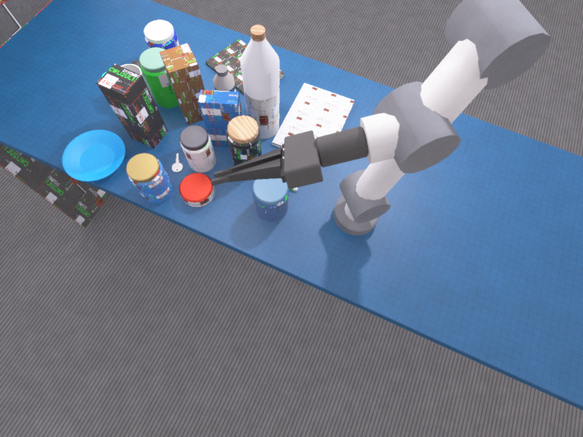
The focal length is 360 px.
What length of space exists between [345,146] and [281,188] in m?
0.34

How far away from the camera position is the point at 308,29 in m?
2.42

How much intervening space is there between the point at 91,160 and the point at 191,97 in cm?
31.7

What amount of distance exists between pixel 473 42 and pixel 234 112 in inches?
21.50

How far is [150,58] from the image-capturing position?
910 mm

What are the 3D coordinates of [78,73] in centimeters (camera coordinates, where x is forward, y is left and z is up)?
(107.3, 64.1, 43.7)

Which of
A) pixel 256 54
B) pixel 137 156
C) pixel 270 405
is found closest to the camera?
pixel 256 54

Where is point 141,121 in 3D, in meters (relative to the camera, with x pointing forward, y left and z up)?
(0.875, 0.369, 0.239)

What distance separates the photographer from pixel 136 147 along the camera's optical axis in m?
0.98

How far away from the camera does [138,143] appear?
0.98 metres

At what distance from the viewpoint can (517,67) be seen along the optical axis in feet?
1.50

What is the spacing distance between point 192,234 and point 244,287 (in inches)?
15.28

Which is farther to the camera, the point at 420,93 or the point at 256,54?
the point at 256,54

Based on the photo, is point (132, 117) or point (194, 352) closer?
point (132, 117)

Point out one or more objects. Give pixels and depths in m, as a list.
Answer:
- jar (243, 139): 0.817 m
- box (184, 80): 0.871 m
- plate (93, 155): 0.957 m

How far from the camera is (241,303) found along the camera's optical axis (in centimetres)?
168.1

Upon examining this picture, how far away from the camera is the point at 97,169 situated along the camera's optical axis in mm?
940

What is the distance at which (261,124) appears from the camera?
94.1 centimetres
